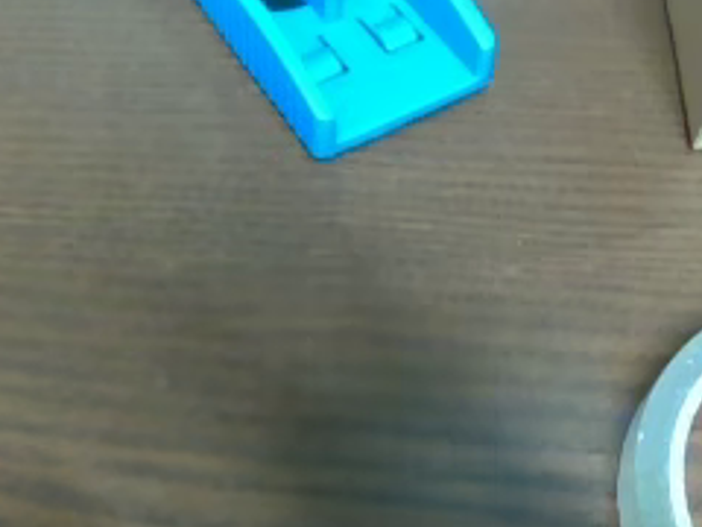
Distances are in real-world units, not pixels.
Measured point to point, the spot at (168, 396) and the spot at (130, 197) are 5 centimeters apart.
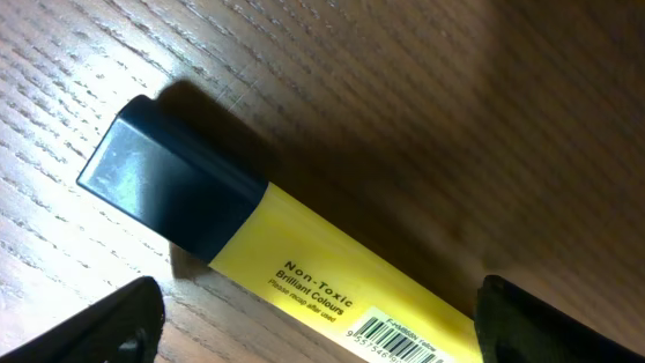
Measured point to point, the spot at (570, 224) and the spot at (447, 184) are 4 centimeters apart.
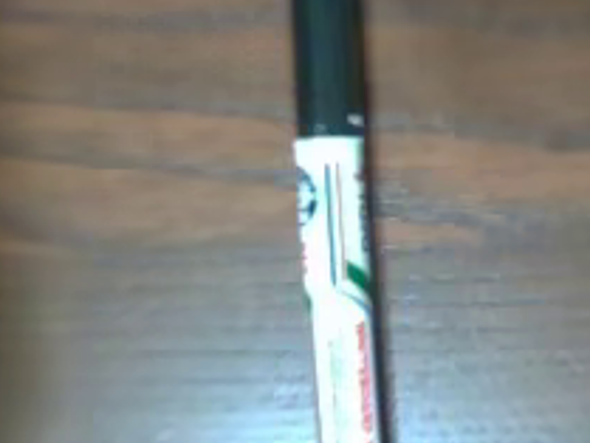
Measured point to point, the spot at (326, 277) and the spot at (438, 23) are 6 centimeters apart.
